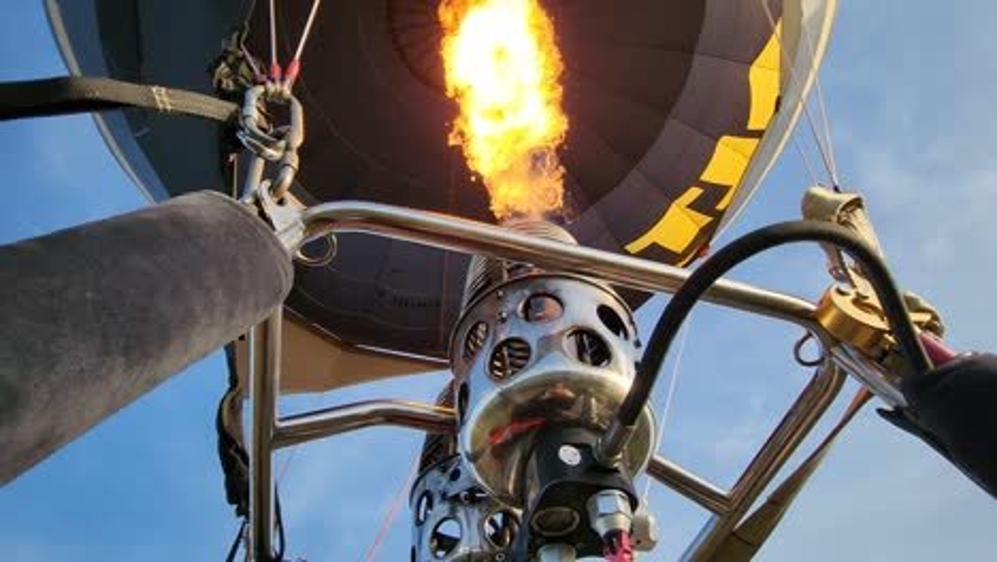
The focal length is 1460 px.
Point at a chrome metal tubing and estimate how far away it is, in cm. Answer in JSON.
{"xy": [533, 256], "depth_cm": 194.6}
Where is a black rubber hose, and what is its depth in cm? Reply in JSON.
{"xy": [740, 256], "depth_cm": 161.4}
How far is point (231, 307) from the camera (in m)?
1.46
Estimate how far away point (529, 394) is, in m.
1.93
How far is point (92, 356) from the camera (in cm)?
127.2
